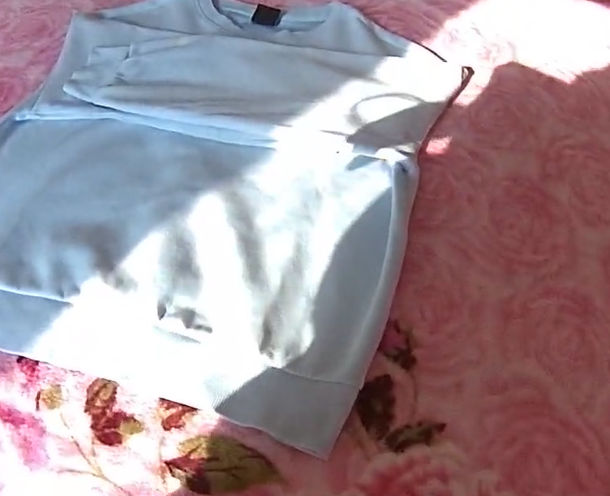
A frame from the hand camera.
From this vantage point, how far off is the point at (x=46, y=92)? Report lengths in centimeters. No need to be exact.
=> Roughly 63 centimeters from the viewpoint.
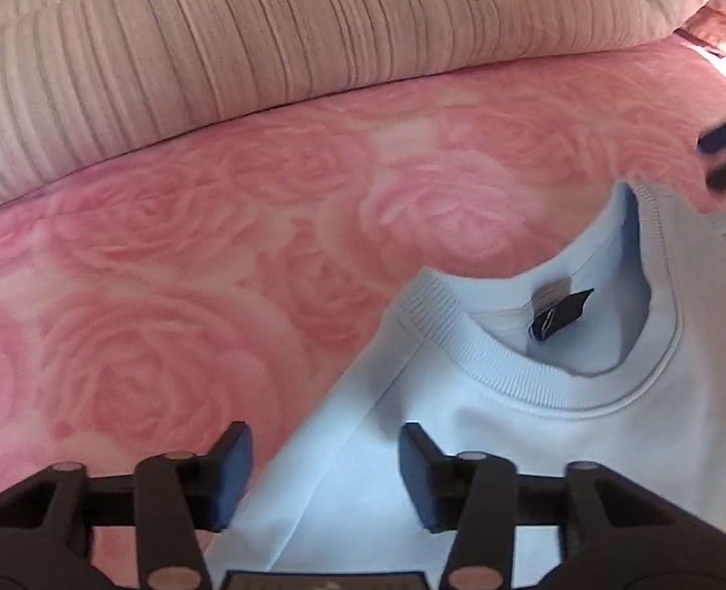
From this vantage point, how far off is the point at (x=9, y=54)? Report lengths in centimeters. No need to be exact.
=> Roughly 27 centimeters from the viewpoint.
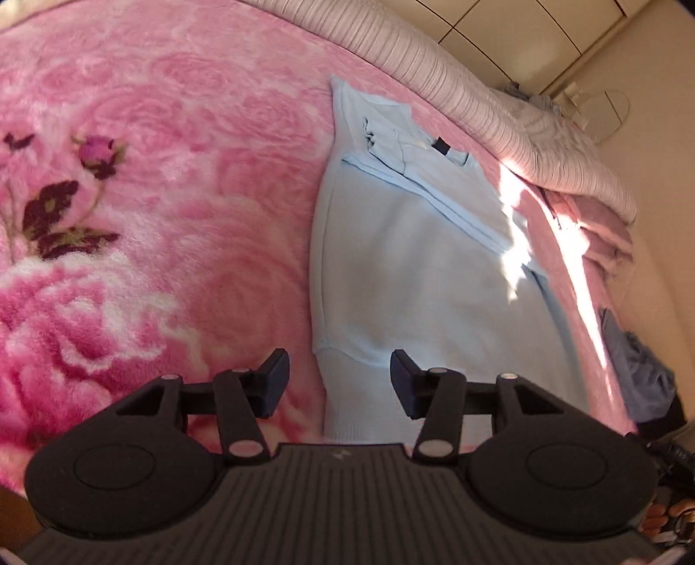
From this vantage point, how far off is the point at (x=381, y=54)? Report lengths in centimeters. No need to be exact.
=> Roughly 60 centimeters from the viewpoint.
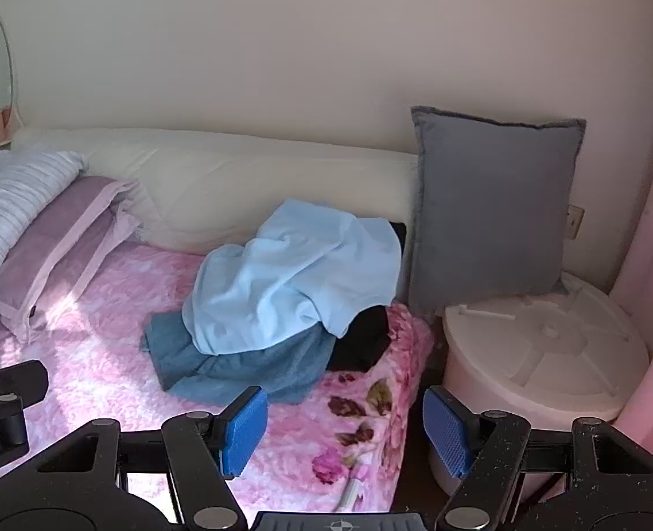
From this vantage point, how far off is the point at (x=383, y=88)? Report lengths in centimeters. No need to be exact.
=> Roughly 97 centimeters from the viewpoint.
